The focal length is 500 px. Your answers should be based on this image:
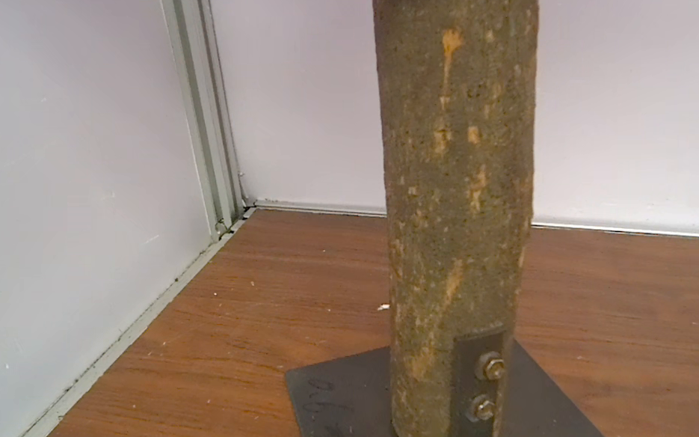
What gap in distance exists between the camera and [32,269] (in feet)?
1.031

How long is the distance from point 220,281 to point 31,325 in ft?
0.442

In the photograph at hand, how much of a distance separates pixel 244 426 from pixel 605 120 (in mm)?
369

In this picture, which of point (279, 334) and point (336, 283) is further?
point (336, 283)

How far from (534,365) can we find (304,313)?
0.155m

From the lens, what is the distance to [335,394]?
0.276 metres

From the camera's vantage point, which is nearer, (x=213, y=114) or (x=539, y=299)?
(x=539, y=299)

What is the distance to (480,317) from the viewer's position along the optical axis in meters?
0.196

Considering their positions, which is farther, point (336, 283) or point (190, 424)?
point (336, 283)

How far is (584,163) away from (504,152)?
0.322 meters

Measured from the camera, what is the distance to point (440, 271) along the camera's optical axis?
192 millimetres

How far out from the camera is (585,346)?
1.005 feet

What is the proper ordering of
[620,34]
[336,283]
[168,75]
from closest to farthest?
[336,283]
[620,34]
[168,75]

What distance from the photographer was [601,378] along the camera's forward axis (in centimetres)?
28.3

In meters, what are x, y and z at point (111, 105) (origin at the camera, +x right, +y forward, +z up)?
(-0.180, 0.387, 0.077)

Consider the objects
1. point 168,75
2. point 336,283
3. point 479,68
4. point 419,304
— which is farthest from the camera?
point 168,75

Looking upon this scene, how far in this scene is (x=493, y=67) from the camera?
164 mm

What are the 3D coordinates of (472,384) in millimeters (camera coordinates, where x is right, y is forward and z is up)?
(52, 207, -66)

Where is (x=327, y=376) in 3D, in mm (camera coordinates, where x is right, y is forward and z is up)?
(-13, 289, -89)

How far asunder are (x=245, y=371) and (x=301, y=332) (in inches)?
1.83

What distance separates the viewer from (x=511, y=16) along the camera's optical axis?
6.34 inches

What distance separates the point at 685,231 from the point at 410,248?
37.1cm

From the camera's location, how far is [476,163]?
0.173 meters
